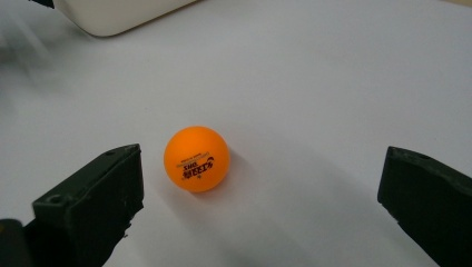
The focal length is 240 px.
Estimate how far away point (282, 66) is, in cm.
23.6
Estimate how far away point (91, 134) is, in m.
0.195
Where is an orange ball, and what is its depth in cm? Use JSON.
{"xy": [197, 150], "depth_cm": 13.2}
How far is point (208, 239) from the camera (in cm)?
13.7
